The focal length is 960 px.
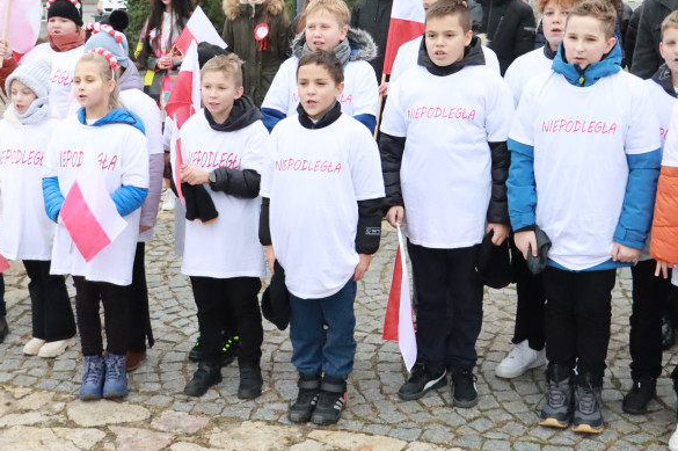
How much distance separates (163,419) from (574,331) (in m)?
1.97

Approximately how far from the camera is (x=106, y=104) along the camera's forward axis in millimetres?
4768

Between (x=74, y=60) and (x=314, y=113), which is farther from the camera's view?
(x=74, y=60)

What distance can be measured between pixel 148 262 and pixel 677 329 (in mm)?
3689

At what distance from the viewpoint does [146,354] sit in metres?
5.49

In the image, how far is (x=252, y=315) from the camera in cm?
487

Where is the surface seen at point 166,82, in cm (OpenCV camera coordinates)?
(-126, -104, 695)

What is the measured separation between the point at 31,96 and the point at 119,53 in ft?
1.86

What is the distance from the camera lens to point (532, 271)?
4357 millimetres

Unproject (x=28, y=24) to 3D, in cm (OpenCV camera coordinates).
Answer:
(-202, -131, 609)

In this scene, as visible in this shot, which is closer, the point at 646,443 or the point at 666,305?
the point at 646,443

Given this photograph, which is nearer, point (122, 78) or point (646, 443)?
point (646, 443)

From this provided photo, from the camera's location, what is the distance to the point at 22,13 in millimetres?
6055

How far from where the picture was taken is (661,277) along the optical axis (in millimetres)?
4618

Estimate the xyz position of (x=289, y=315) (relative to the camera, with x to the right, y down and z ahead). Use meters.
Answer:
(-0.24, 0.43, 4.63)

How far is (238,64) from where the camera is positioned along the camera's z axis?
4595 mm

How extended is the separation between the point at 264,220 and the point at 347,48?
110cm

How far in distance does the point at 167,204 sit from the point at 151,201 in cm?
385

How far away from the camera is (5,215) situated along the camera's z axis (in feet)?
17.2

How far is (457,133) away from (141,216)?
5.56 feet

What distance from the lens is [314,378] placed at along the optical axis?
15.5ft
